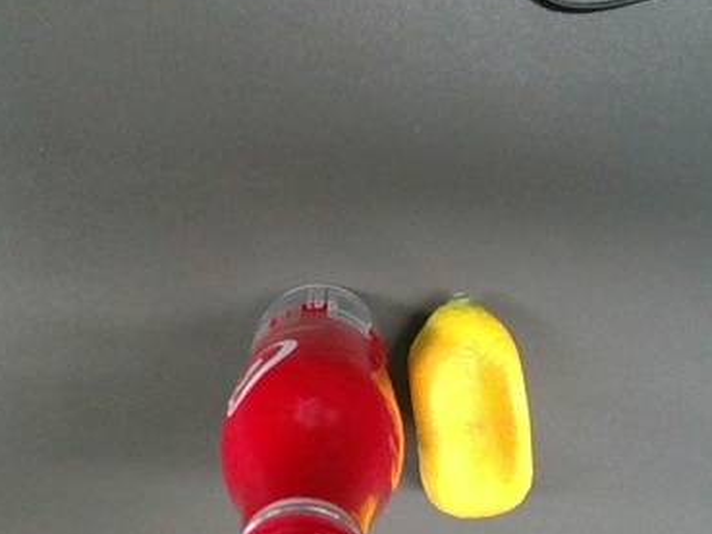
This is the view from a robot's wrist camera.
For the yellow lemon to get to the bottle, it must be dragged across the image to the left.
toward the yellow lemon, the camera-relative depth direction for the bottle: farther
